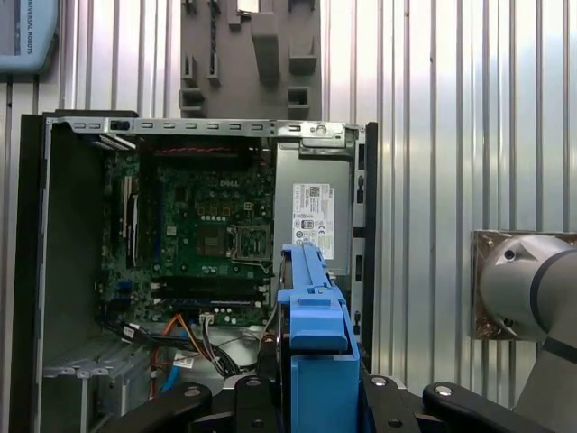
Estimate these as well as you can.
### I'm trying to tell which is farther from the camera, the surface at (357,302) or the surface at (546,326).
The surface at (546,326) is deeper.

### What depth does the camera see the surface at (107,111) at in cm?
Somewhere near 39.3 centimeters.

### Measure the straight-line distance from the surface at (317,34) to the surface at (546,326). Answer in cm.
Roughly 48.9 centimeters.

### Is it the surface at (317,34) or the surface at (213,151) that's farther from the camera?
Probably the surface at (317,34).

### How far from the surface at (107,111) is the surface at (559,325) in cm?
~53.9 centimeters

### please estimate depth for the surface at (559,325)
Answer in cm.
About 37.4 centimeters from the camera.

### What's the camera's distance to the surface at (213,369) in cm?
It's about 52.1 centimeters away.

